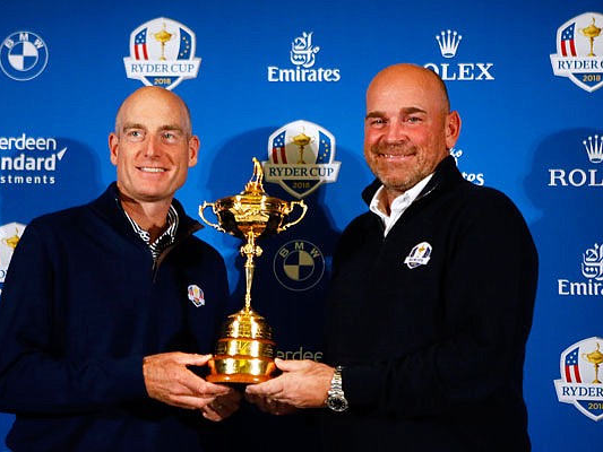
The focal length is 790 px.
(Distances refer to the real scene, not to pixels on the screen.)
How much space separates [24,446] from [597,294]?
1950 millimetres

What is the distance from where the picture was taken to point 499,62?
2.92m

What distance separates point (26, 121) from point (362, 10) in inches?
53.8

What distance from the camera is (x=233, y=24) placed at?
305cm

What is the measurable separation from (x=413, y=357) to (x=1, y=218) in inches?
70.8

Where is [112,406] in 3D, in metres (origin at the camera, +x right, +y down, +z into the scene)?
(-0.54, 0.52, 2.27)

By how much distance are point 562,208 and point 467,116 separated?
0.47m

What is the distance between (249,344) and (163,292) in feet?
1.14

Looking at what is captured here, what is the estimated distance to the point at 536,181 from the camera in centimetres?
286

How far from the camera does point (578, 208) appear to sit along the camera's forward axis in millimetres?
2841

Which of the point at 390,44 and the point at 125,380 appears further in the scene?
the point at 390,44

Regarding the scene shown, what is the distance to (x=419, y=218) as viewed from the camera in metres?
2.29

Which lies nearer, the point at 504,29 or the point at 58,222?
the point at 58,222

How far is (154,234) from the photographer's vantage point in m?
2.53

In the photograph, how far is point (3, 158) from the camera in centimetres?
309

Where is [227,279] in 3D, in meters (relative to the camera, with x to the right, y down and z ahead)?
(-0.27, 0.20, 2.92)

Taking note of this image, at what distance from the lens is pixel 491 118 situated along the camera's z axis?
9.51 ft

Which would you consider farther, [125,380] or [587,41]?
[587,41]

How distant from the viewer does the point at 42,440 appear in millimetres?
2236

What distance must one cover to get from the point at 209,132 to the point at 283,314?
29.3 inches

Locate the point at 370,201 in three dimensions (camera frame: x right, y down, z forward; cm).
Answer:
(22, -8, 253)
